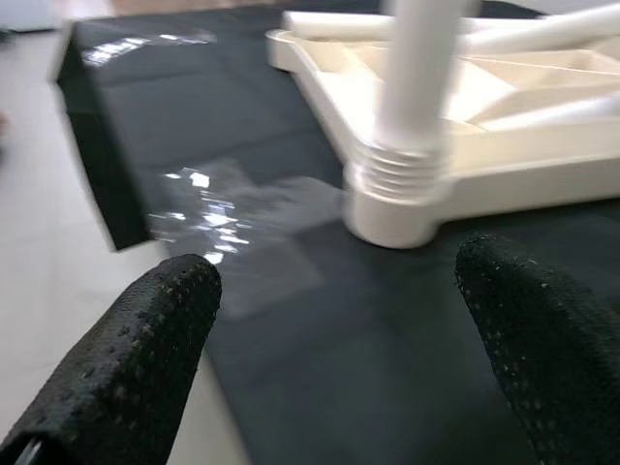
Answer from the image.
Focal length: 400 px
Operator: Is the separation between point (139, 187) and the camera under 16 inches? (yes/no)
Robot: yes
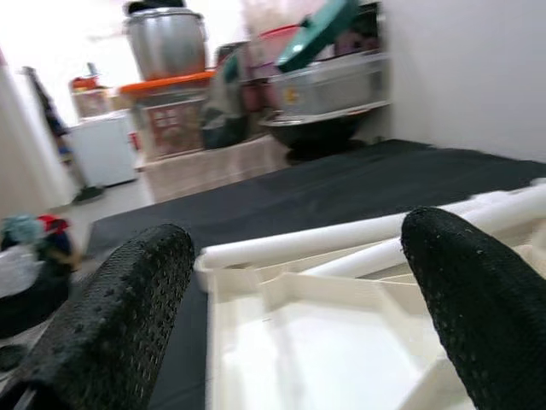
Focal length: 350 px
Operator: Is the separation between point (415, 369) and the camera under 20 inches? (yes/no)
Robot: yes
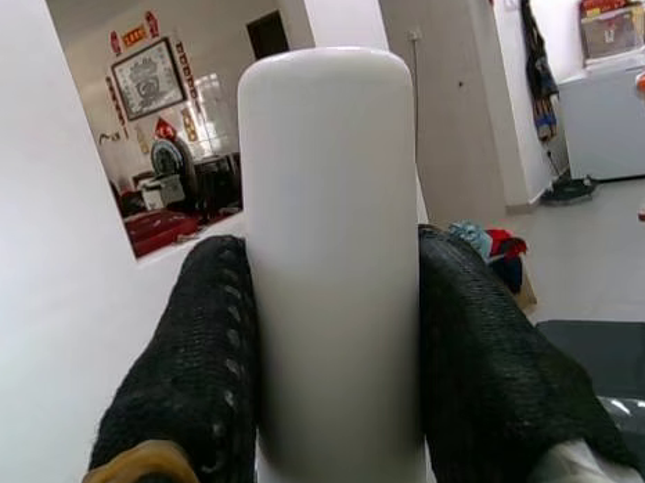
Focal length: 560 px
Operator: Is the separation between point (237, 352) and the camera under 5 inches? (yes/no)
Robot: yes
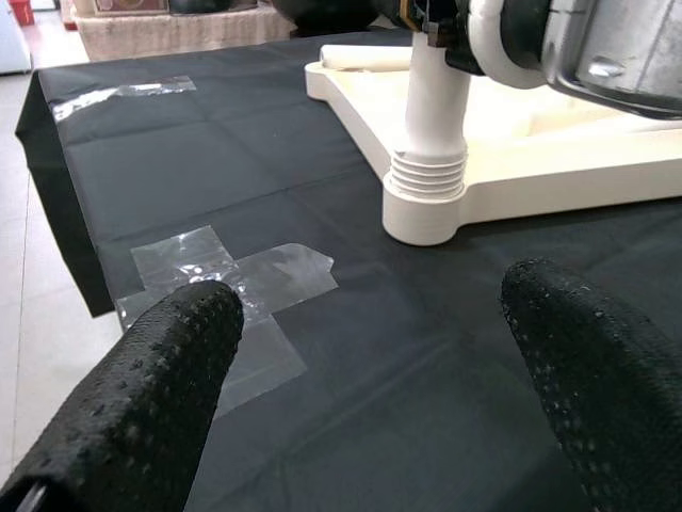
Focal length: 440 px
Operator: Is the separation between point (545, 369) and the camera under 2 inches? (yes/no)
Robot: no
